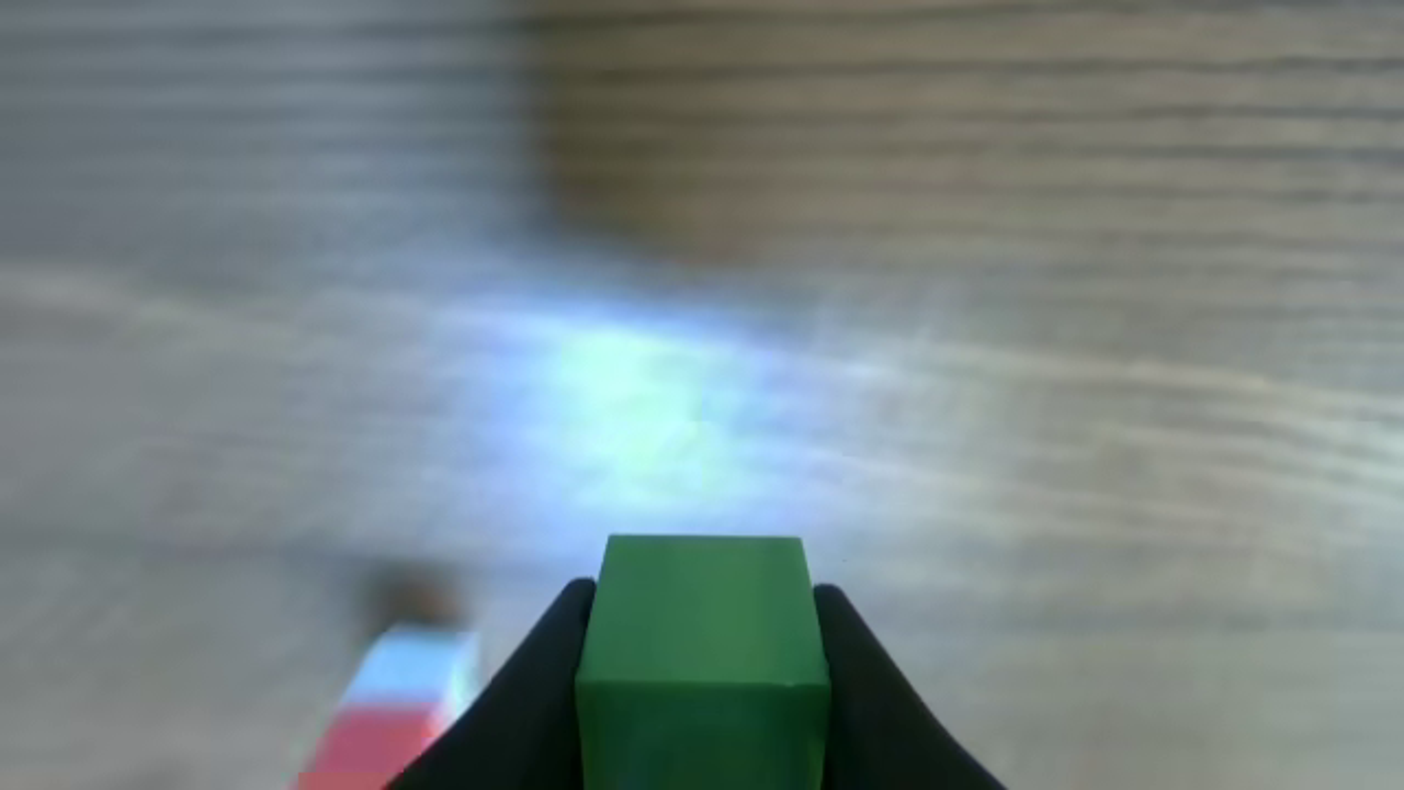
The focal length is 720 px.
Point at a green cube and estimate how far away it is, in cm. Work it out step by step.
Location: (705, 668)
Edges: (580, 662), (825, 662)
Size in the image = 825 - 580 = 245 px
True size ~ 2.7 cm
Distance from the camera = focal length * true size / size in the image = 720 * 2.7 / 245 = 7.9 cm
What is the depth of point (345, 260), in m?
0.168
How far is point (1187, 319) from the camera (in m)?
0.182
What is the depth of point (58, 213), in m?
0.164
